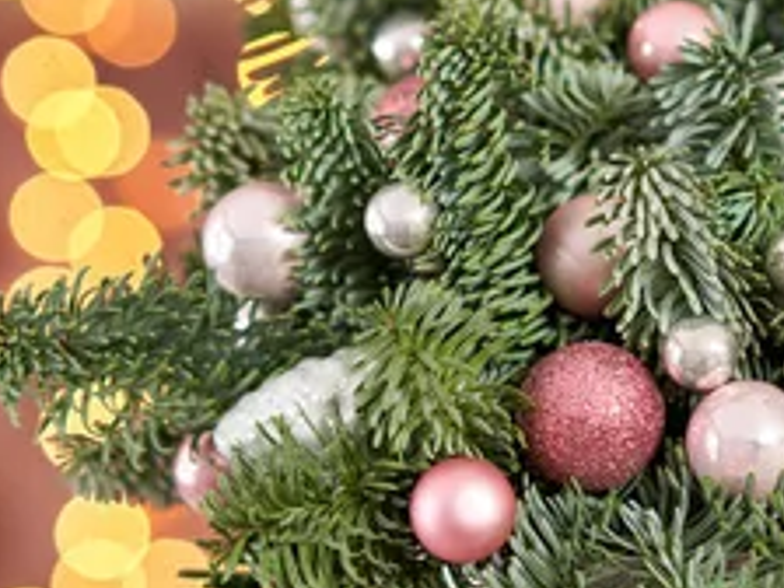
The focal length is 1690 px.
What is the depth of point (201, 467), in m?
0.48
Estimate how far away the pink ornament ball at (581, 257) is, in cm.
45.5
